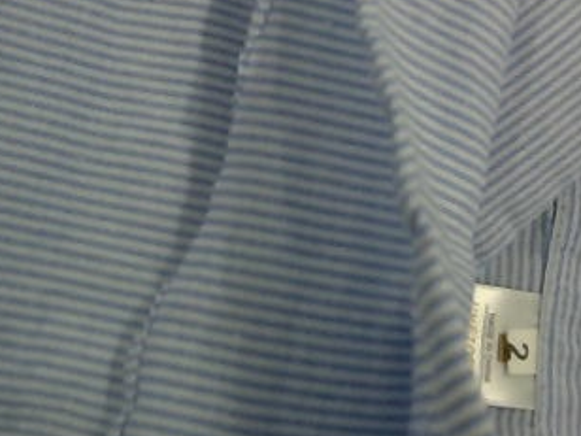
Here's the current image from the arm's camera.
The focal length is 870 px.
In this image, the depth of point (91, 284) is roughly 16 cm.
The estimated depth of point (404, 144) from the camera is 17 cm.
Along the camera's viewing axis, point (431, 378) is 15 cm out.
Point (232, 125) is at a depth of 17 cm.
